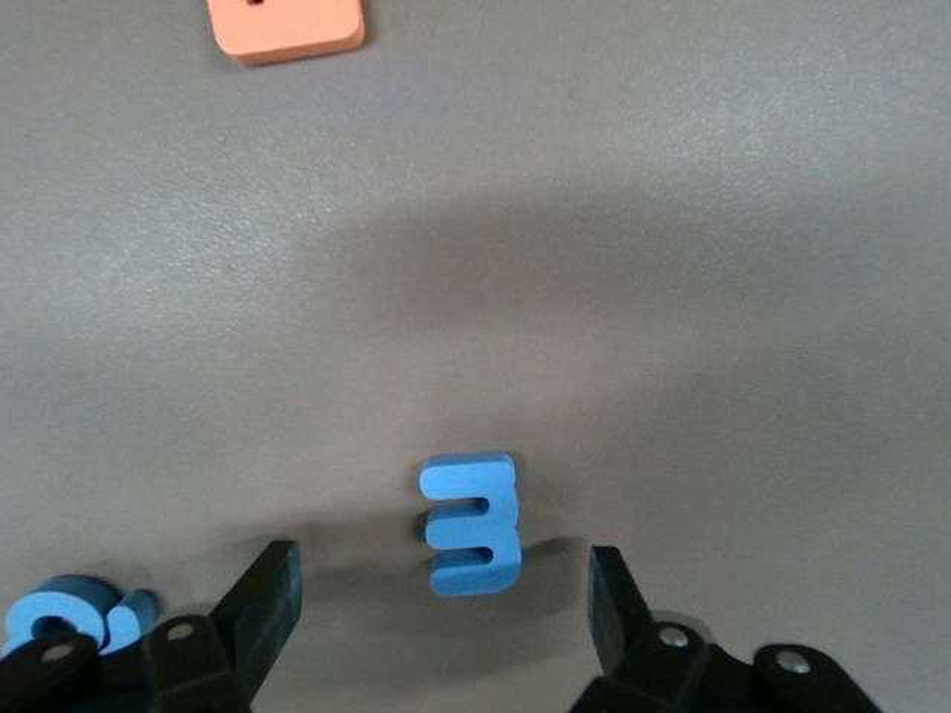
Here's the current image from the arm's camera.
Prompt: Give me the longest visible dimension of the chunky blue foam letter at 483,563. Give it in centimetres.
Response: 3.7 cm

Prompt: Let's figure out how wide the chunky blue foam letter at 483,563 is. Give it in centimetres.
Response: 2.3 cm

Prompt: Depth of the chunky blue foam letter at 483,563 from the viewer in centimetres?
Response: 14.9 cm

